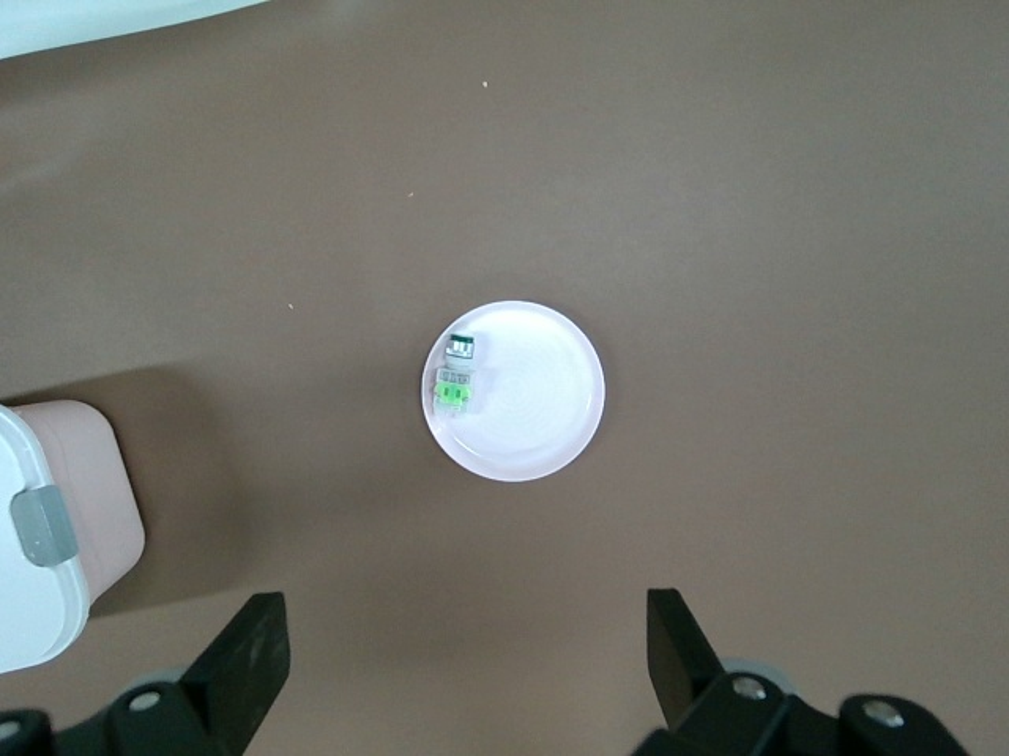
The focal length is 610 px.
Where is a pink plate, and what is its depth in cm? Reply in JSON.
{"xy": [543, 394], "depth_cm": 63.4}
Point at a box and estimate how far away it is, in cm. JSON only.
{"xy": [46, 544], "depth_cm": 49.9}
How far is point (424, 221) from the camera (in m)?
0.613
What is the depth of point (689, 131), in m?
0.597
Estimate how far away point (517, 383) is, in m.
0.633
